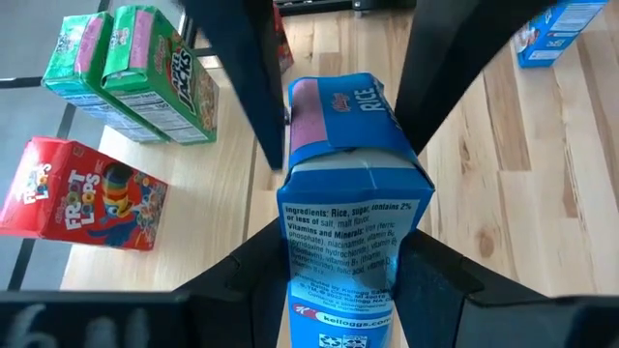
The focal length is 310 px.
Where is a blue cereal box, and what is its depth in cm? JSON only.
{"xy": [355, 192], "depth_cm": 7.5}
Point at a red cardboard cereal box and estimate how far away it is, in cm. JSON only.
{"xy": [82, 199], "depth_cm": 24.1}
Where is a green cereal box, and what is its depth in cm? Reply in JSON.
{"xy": [158, 80], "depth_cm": 25.1}
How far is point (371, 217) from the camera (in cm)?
8.0
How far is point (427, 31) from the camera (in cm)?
9.6
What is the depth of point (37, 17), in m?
2.016
